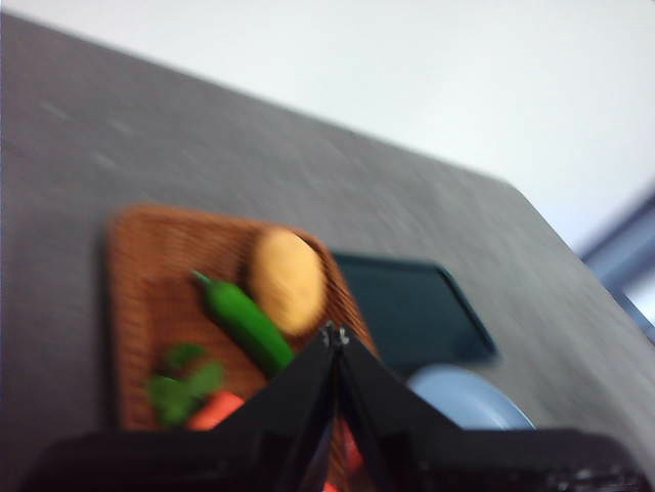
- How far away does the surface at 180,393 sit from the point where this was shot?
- 27.0 cm.
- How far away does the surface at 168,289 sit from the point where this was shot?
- 38.0 cm.
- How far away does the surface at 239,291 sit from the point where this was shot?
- 37.8 cm.
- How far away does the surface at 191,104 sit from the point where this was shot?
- 63.4 cm.
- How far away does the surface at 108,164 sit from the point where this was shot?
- 46.3 cm.
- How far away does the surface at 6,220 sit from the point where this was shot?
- 36.0 cm.
